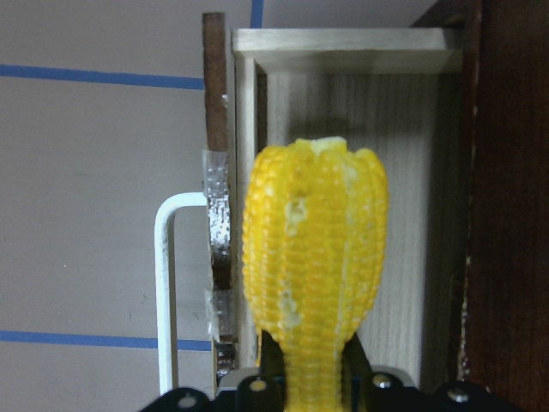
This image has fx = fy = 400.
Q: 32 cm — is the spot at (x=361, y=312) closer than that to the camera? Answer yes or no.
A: Yes
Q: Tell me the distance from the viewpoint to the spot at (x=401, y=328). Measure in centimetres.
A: The range from the camera to the spot at (x=401, y=328) is 25.2 cm.
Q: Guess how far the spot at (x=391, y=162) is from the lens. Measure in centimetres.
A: The distance between the lens and the spot at (x=391, y=162) is 23.7 cm.
